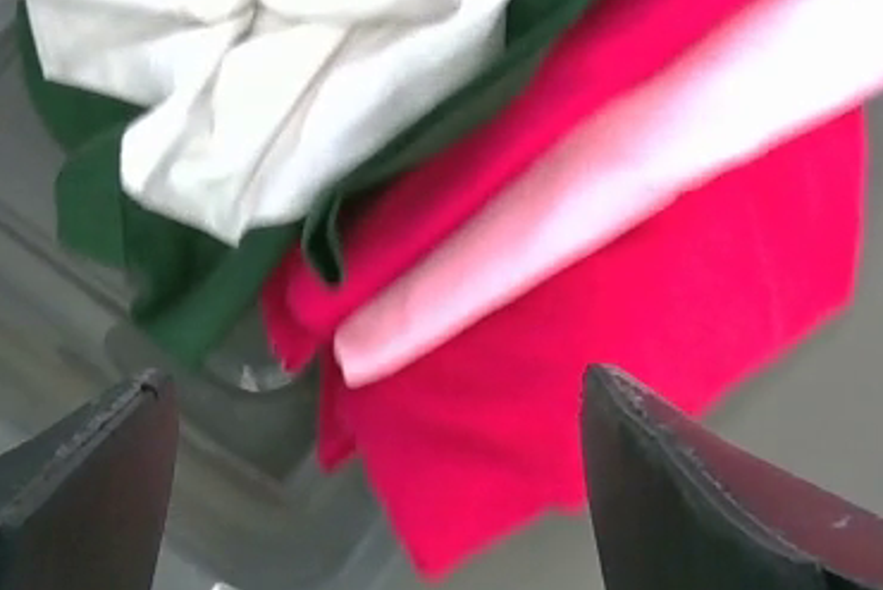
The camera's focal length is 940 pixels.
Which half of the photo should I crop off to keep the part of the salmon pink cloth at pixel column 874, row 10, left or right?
Left.
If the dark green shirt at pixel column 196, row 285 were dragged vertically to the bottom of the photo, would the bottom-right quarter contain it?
No.
